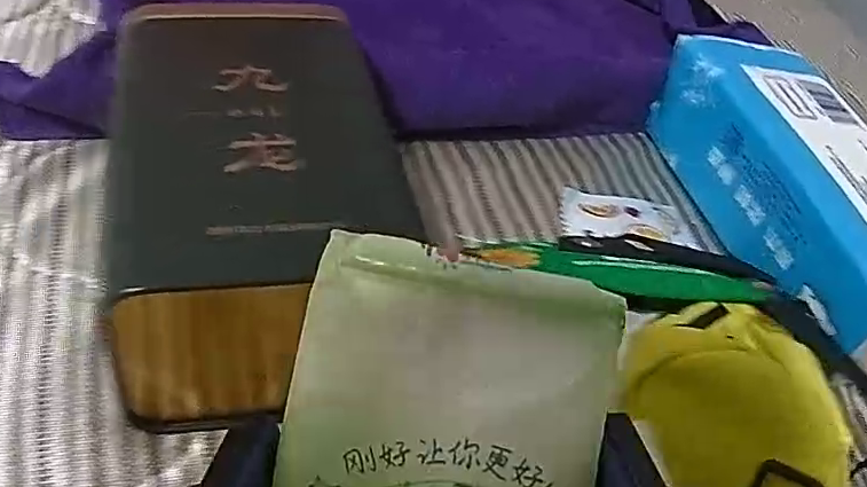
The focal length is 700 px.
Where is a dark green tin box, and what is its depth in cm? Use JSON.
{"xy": [247, 187], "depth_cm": 16.0}
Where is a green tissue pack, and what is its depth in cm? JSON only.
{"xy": [431, 472], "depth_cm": 10.1}
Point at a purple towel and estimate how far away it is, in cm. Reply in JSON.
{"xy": [396, 4], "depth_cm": 35.1}
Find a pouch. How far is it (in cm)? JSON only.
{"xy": [731, 416], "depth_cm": 14.5}
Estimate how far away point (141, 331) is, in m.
0.145
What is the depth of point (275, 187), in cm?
16.2
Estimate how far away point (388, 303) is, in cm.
11.2
